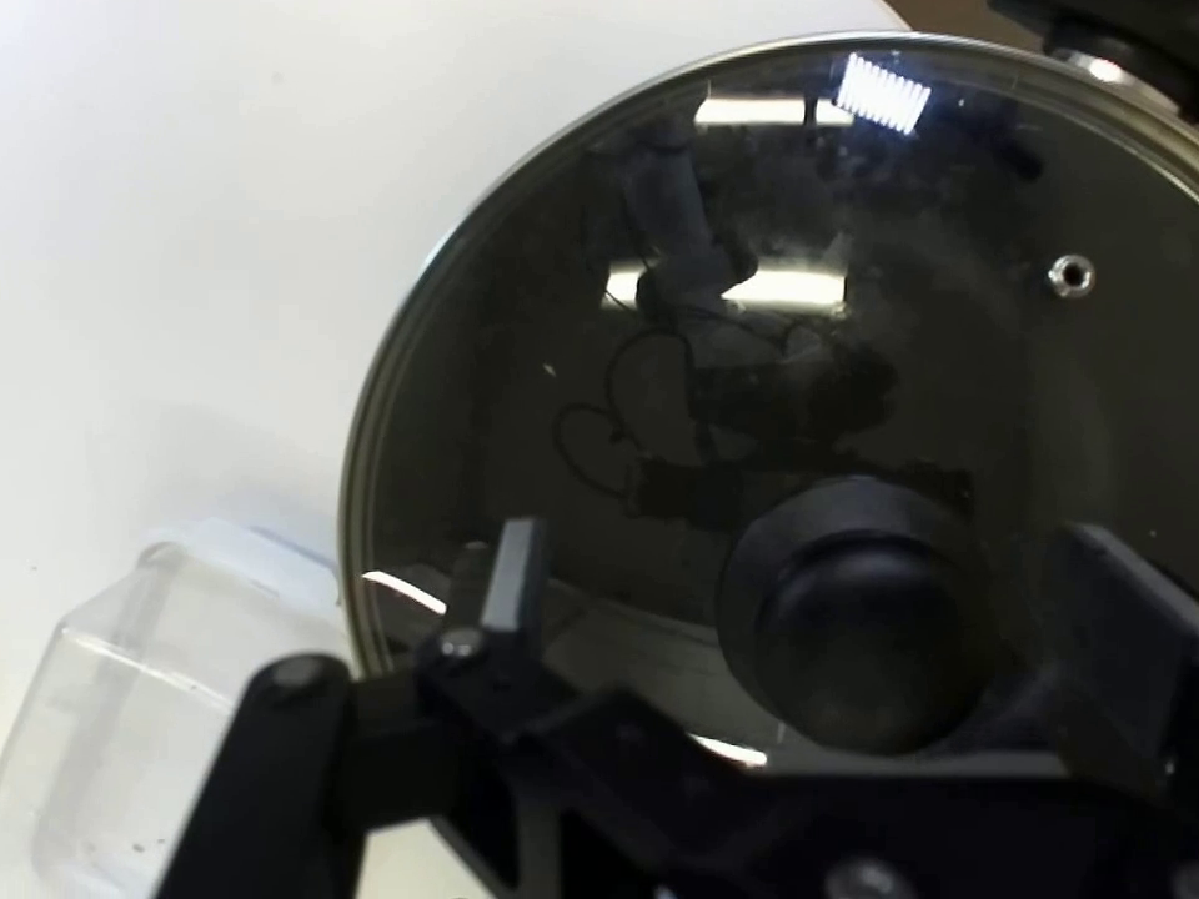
The knob less wide than 110 mm? Return a boolean.
true
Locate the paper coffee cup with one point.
paper coffee cup not found
